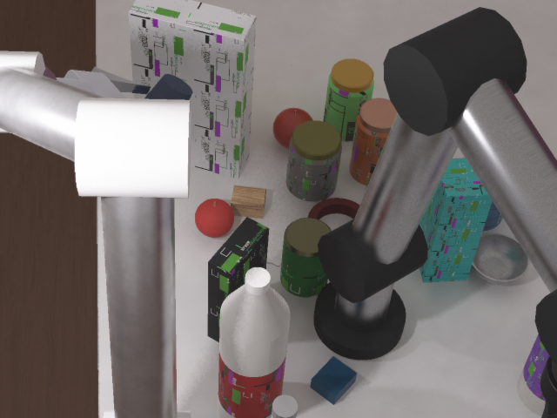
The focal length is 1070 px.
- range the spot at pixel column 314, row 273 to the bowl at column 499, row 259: 0.32 m
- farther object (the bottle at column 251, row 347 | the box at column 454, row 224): The box
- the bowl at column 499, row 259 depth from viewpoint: 1.70 m
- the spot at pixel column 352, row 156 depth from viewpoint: 1.77 m
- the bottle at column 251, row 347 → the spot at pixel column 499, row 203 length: 0.37 m
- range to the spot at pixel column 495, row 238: 1.70 m
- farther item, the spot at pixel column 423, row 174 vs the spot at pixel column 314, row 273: The spot at pixel column 314, row 273
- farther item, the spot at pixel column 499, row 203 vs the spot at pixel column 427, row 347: The spot at pixel column 427, row 347
